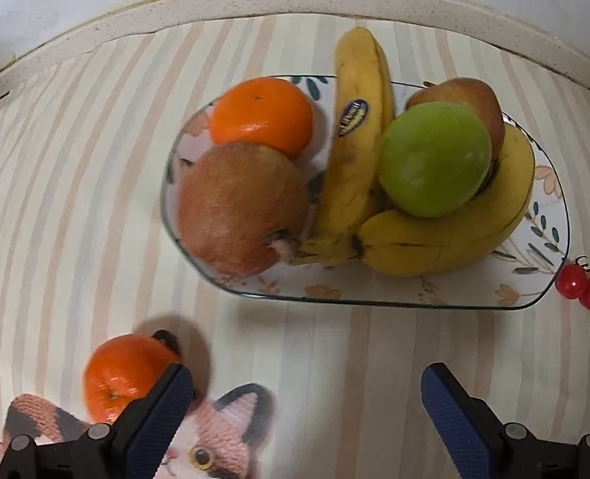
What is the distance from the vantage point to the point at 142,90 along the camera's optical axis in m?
0.257

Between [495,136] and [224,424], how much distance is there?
0.785 feet

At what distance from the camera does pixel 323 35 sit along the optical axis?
0.264m

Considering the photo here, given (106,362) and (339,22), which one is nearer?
(106,362)

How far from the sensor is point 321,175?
0.664 ft

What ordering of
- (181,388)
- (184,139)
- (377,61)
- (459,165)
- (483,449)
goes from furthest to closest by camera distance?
(184,139) > (377,61) > (459,165) > (181,388) > (483,449)

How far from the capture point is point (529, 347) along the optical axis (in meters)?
0.164

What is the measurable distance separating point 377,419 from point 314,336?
2.52 inches

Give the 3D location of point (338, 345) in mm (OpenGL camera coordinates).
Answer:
(25, -61, -175)

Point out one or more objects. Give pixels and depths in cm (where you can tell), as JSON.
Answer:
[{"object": "loose orange", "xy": [124, 376], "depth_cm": 12.9}, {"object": "glass plate", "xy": [406, 302]}, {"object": "green apple", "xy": [434, 158], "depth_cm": 12.4}]

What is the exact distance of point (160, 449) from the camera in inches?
2.85

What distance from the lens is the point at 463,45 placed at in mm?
256

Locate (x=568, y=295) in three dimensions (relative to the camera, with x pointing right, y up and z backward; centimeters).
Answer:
(20.1, -3.4, -16.3)

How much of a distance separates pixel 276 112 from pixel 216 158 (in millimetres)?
49

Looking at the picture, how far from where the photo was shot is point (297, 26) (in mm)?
272

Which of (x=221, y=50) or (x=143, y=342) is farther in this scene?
(x=221, y=50)

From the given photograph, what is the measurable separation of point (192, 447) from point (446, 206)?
0.201m

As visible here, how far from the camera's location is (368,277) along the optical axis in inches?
6.67
